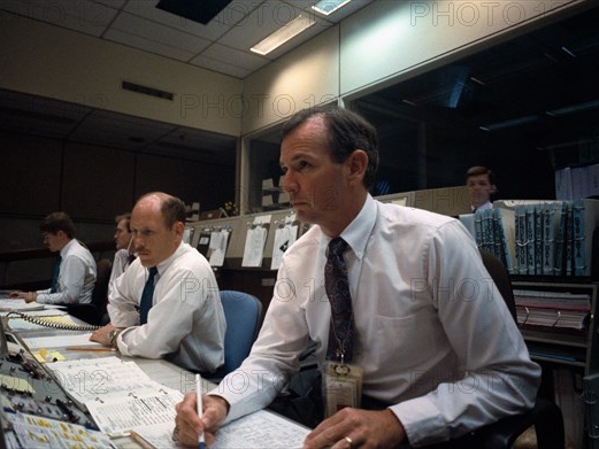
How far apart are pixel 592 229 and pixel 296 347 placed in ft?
4.47

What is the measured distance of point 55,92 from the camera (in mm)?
3970

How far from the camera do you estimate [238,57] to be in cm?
452

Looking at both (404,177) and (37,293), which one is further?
(404,177)

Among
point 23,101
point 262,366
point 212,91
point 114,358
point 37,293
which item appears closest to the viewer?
point 262,366

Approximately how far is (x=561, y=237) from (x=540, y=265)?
14cm

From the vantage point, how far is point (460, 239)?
39.8 inches

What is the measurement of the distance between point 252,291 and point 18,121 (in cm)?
352

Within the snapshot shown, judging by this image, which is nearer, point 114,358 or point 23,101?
point 114,358

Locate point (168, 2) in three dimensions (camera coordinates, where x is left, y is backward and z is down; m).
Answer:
(1.10, -3.56, -1.85)

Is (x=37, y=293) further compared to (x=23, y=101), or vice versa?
(x=23, y=101)

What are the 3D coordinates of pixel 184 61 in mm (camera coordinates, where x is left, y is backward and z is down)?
(1247, -4623, -1770)

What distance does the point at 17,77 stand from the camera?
3.81 metres

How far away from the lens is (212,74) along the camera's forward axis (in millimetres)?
4868

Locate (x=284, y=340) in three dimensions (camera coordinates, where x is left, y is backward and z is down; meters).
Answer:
(0.04, -1.13, 0.31)

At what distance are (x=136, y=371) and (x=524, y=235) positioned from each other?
1.64 meters

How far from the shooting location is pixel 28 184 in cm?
504

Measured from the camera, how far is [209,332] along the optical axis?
160cm

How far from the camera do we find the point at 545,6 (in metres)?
2.57

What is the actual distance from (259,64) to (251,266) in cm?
268

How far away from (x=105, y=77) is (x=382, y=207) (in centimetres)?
398

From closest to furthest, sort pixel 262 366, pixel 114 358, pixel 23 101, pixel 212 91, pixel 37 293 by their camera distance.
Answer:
pixel 262 366
pixel 114 358
pixel 37 293
pixel 23 101
pixel 212 91

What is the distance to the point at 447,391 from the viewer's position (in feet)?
2.86
